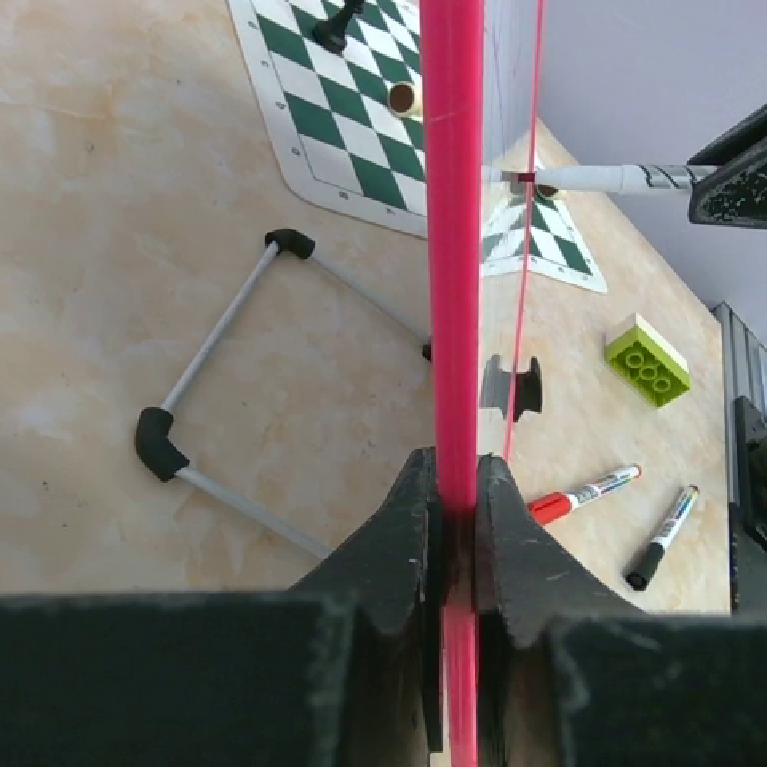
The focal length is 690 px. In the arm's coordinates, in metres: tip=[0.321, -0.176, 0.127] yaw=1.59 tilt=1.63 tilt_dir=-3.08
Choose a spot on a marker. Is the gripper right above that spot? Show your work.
Marker: pixel (641, 574)
Where the gripper would land: (228, 650)
Error right in the image ≈ 0.227 m
Error up in the image ≈ 0.107 m
Image right, in the arm's axes = (cos(yaw), sin(yaw)) = (cos(1.59), sin(1.59)) = (-0.019, 1.000)
Image up, in the arm's axes = (-sin(yaw), cos(yaw)) = (-1.000, -0.019)
Move = error right * image right + error up * image up = 0.227 * (-0.019, 1.000) + 0.107 * (-1.000, -0.019) = (-0.111, 0.225) m
New position = tip + move = (0.321, -0.176) + (-0.111, 0.225) = (0.210, 0.049) m
Distance to move = sqrt((-0.111)^2 + 0.225^2) = 0.251 m
Lined up (within 0.02 m)? 0.251 >= 0.02, so no
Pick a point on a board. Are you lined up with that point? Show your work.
Board: pixel (349, 147)
Where the gripper would land: (228, 650)
Error right in the image ≈ -0.001 m
Error up in the image ≈ 0.320 m
Image right, in the arm's axes = (cos(yaw), sin(yaw)) = (cos(1.59), sin(1.59)) = (-0.019, 1.000)
Image up, in the arm's axes = (-sin(yaw), cos(yaw)) = (-1.000, -0.019)
Move = error right * image right + error up * image up = -0.001 * (-0.019, 1.000) + 0.320 * (-1.000, -0.019) = (-0.320, -0.007) m
New position = tip + move = (0.321, -0.176) + (-0.320, -0.007) = (0.001, -0.183) m
Distance to move = sqrt((-0.320)^2 + (-0.007)^2) = 0.320 m
Lined up (within 0.02 m)? 0.320 >= 0.02, so no
